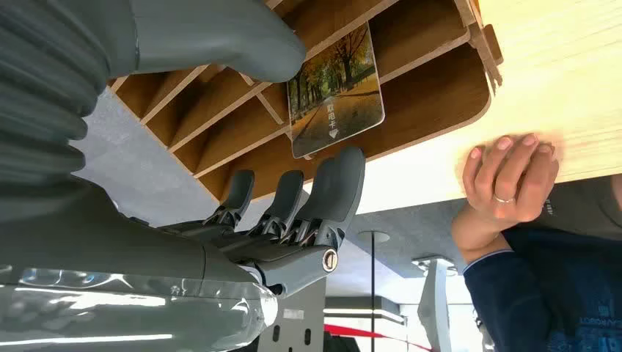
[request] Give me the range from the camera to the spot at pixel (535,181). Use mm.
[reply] Its depth is about 325 mm.
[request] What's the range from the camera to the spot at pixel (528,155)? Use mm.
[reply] Approximately 327 mm.
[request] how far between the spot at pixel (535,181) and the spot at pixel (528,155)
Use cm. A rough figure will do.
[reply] Looks like 3 cm.
